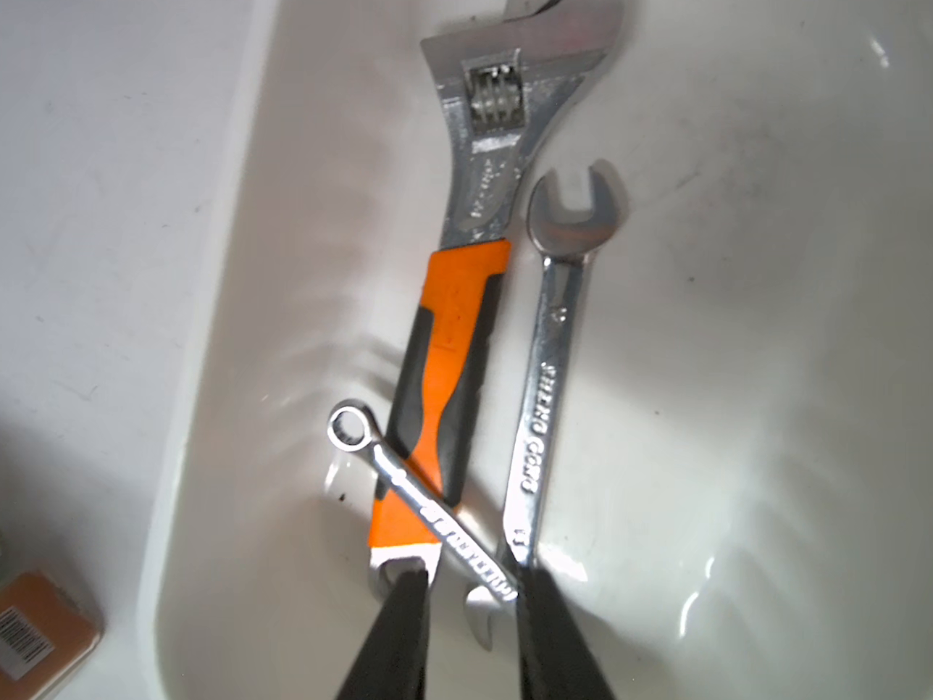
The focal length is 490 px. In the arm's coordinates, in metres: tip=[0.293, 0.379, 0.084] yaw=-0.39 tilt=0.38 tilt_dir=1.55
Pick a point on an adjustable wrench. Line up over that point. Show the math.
Adjustable wrench: at (461, 338)
Going straight down, the gripper lands at: (497, 460)
Gap right in the image ≈ -0.010 m
Gap up in the image ≈ 0.040 m
Image right, in the arm's axes = (cos(yaw), sin(yaw)) = (cos(-0.39), sin(-0.39)) = (0.925, -0.380)
Image up, in the arm's axes = (-sin(yaw), cos(yaw)) = (0.380, 0.925)
Move = gap right × image right + gap up × image up = -0.010 × (0.925, -0.380) + 0.040 × (0.380, 0.925) = (0.006, 0.041) m
Goal = tip + move = (0.293, 0.379) + (0.006, 0.041) = (0.299, 0.420) m
Distance to move = √(0.006² + 0.041²) = 0.041 m
Lined up before moving (within 0.02 m)? 0.041 ≥ 0.02, so no
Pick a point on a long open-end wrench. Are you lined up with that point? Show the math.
Long open-end wrench: at (553, 338)
Going straight down, the gripper lands at: (497, 460)
Gap right in the image ≈ 0.017 m
Gap up in the image ≈ 0.040 m
Image right, in the arm's axes = (cos(yaw), sin(yaw)) = (cos(-0.39), sin(-0.39)) = (0.925, -0.380)
Image up, in the arm's axes = (-sin(yaw), cos(yaw)) = (0.380, 0.925)
Move = gap right × image right + gap up × image up = 0.017 × (0.925, -0.380) + 0.040 × (0.380, 0.925) = (0.031, 0.031) m
Goal = tip + move = (0.293, 0.379) + (0.031, 0.031) = (0.324, 0.410) m
Distance to move = √(0.031² + 0.031²) = 0.044 m
Lined up (within 0.02 m)? 0.044 ≥ 0.02, so no
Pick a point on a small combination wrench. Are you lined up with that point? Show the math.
Small combination wrench: at (417, 493)
Going straight down, the gripper lands at: (497, 460)
Gap right in the image ≈ -0.023 m
Gap up in the image ≈ -0.005 m
Image right, in the arm's axes = (cos(yaw), sin(yaw)) = (cos(-0.39), sin(-0.39)) = (0.925, -0.380)
Image up, in the arm's axes = (-sin(yaw), cos(yaw)) = (0.380, 0.925)
Move = gap right × image right + gap up × image up = -0.023 × (0.925, -0.380) + (-0.005) × (0.380, 0.925) = (-0.023, 0.004) m
Goal = tip + move = (0.293, 0.379) + (-0.023, 0.004) = (0.270, 0.383) m
Distance to move = √((-0.023)² + 0.004²) = 0.023 m
Lined up (within 0.02 m)? 0.023 ≥ 0.02, so no
